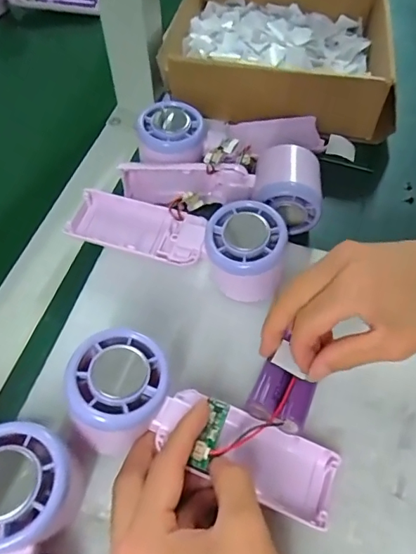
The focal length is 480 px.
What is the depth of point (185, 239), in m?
0.325
